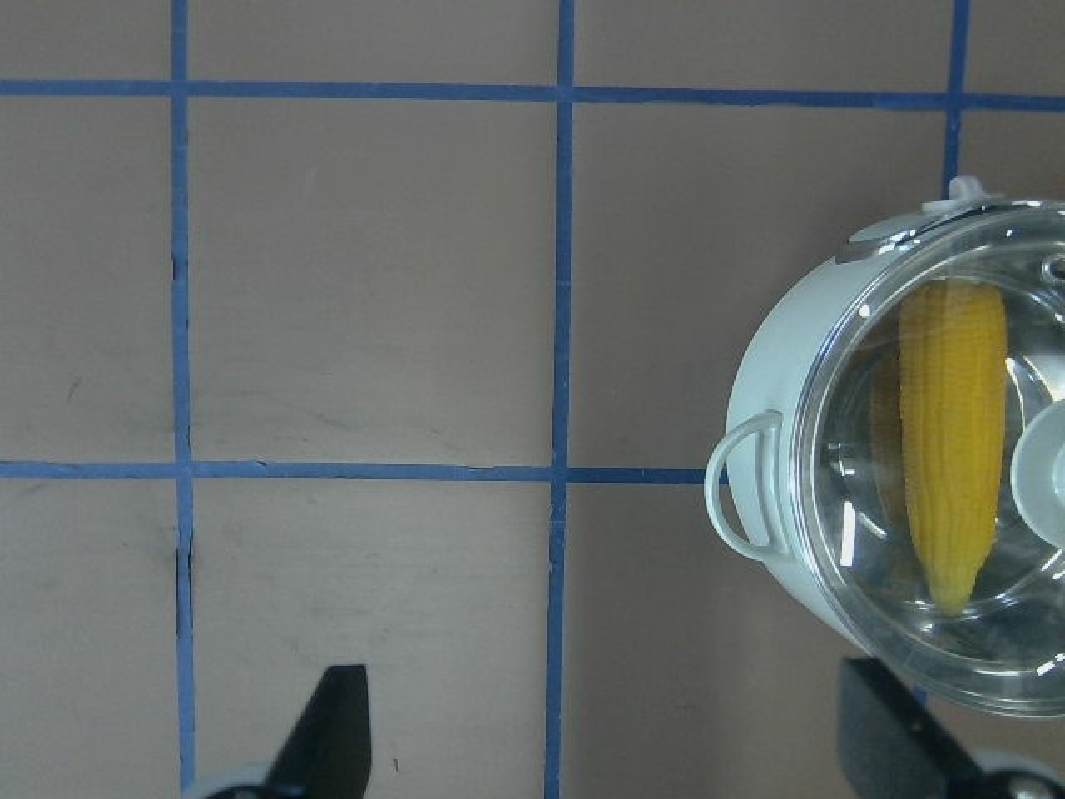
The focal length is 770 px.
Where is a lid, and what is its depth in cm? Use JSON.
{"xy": [941, 365], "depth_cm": 39.7}
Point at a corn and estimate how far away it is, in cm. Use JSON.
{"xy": [952, 320], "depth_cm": 39.4}
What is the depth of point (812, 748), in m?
0.500
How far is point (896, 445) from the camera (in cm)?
43.3
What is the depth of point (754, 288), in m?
0.483
